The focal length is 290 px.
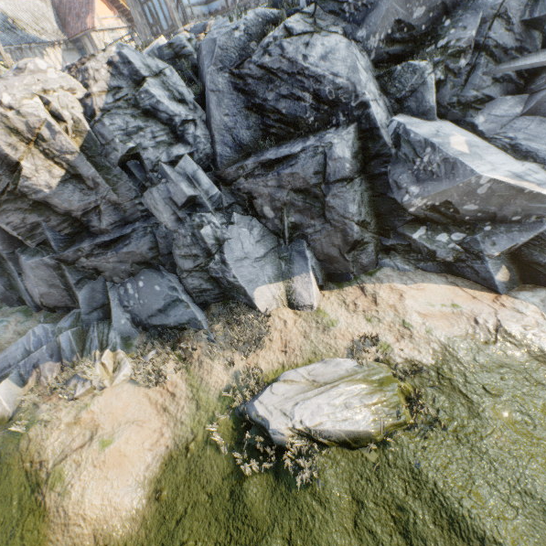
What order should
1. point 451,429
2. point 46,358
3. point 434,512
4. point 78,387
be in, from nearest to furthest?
point 434,512, point 451,429, point 78,387, point 46,358

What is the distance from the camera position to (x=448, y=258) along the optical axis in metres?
9.75

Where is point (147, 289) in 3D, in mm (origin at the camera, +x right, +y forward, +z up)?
(-4369, 10358, -576)

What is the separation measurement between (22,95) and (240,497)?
11.4 meters

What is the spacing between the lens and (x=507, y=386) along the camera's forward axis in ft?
23.4

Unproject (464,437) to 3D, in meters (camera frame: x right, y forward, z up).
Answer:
(4.21, 6.32, -3.62)

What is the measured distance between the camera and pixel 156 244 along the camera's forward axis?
32.5 feet

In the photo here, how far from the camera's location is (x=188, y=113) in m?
9.21

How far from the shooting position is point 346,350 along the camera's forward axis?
8301 millimetres

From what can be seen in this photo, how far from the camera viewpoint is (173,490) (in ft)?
22.4

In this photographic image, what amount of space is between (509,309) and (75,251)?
45.6ft

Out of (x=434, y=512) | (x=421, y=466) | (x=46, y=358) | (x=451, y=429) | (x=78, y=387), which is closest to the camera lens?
(x=434, y=512)

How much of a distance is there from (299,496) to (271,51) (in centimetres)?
1137

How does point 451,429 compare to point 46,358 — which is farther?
point 46,358

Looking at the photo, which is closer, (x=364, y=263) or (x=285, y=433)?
(x=285, y=433)

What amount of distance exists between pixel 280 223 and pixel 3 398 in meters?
9.82

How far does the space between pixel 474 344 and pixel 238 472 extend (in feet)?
23.1

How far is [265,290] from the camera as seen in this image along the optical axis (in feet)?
31.6

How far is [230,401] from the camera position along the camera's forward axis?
316 inches

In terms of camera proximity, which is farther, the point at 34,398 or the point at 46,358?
the point at 46,358

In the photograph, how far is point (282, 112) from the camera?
8.99 meters

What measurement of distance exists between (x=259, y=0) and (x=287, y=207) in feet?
34.8

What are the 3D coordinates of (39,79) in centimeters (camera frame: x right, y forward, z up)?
(-633, 814, 527)
